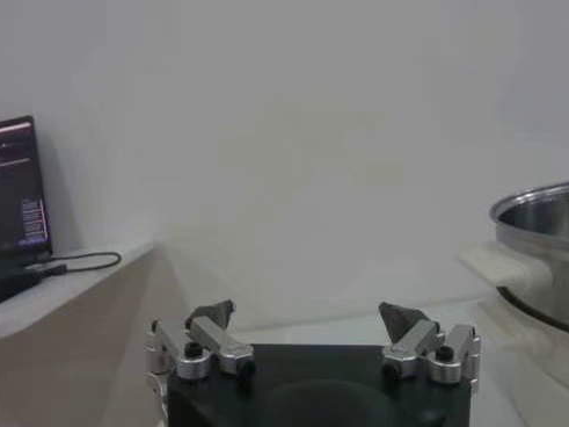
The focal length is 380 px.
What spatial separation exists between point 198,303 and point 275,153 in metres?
0.31

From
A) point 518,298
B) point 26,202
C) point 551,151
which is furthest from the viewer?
point 26,202

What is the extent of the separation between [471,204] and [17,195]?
78.7 centimetres

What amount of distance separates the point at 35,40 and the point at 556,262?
816mm

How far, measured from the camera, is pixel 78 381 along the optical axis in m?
0.77

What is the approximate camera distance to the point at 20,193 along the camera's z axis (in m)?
0.67

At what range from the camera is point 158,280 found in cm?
71.7

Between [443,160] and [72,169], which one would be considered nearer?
[443,160]

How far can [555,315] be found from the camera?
28.7 centimetres

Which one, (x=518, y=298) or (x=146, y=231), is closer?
(x=518, y=298)

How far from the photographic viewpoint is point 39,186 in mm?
670

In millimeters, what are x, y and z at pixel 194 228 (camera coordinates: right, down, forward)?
(-163, 26, 695)

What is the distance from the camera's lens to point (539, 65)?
23.57 inches

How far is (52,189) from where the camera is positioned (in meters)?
0.71

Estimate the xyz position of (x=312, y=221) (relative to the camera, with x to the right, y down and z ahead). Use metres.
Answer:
(0.050, 0.013, 0.674)

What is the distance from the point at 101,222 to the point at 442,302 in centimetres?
63.6

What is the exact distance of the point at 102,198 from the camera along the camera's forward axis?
0.70 m

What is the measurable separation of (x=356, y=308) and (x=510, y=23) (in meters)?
0.54

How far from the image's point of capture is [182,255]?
70.6cm

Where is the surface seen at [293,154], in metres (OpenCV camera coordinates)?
(0.017, -0.100, 0.658)

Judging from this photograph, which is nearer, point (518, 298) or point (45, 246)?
point (518, 298)

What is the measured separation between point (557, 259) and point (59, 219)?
760 mm

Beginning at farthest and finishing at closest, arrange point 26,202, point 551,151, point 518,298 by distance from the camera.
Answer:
point 26,202, point 551,151, point 518,298
